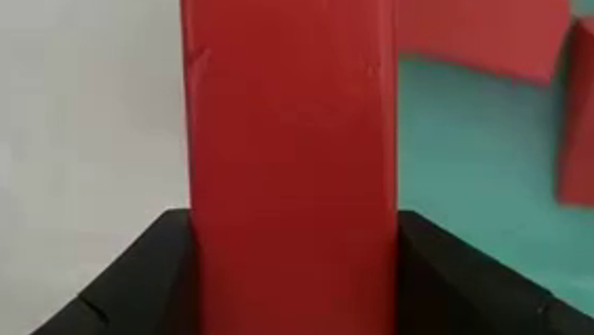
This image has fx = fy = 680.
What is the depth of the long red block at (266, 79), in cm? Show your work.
Real size ~ 2.8 cm
Endpoints: (185, 80), (392, 79)
Size in pixels = sqrt((392 - 185)**2 + (80 - 79)**2) = 207 px
Distance from the camera = focal length * real size / size in pixels = 680 * 2.8 / 207 = 9.2 cm
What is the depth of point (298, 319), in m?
0.098
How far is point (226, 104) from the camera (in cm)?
9.5
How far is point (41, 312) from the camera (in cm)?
27.0
